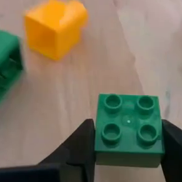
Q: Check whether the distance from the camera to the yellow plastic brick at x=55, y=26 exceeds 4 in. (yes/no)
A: yes
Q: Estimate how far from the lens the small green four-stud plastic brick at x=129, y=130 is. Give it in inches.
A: around 3.6 in
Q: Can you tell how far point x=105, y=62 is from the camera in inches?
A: around 7.2 in
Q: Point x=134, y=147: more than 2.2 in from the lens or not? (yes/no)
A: yes
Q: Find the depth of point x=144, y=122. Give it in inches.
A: around 3.7 in
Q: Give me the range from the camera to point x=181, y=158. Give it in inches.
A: around 2.8 in
